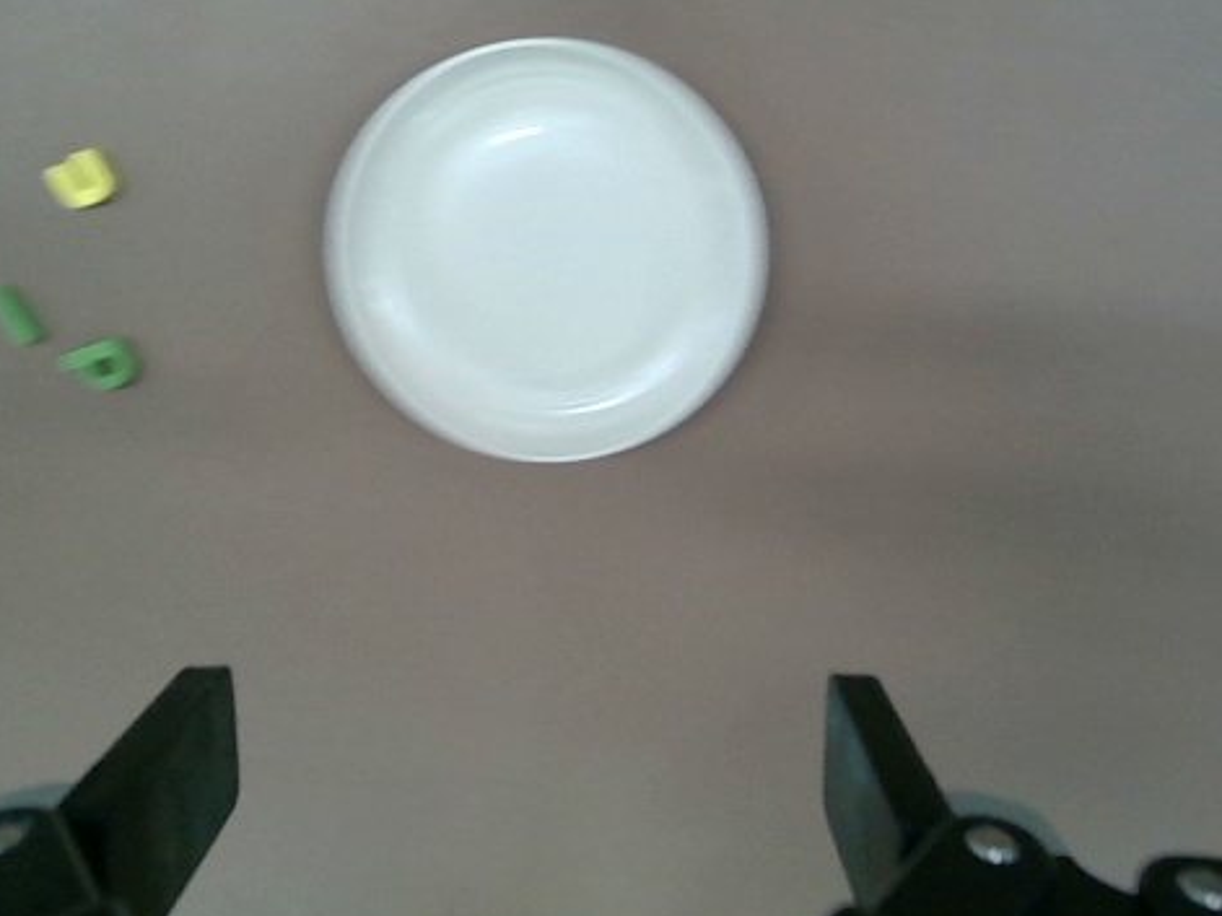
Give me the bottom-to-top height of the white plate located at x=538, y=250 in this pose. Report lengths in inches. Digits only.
0.9
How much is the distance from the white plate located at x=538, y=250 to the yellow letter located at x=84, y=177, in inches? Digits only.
8.8
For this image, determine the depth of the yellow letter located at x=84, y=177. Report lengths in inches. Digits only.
19.1
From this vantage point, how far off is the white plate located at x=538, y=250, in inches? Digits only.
19.1
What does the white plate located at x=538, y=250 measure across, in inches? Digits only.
8.1
